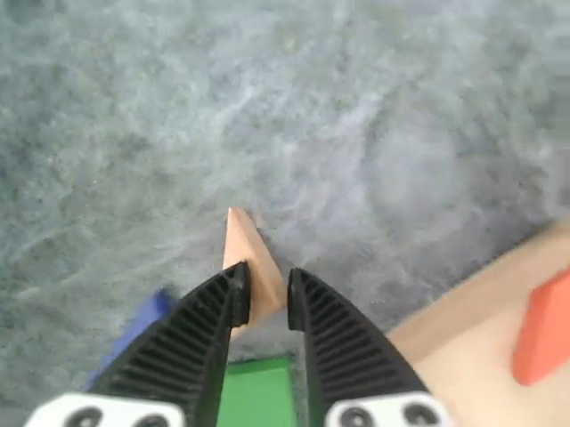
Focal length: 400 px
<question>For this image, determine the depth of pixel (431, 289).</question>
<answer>13.6cm</answer>
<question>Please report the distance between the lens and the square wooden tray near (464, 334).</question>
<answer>13.8cm</answer>
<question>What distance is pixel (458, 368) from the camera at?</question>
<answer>14.3cm</answer>
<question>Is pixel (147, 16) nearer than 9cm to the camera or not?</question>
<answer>no</answer>
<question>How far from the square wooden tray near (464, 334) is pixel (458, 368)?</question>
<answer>1.4cm</answer>
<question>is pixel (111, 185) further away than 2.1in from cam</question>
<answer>yes</answer>
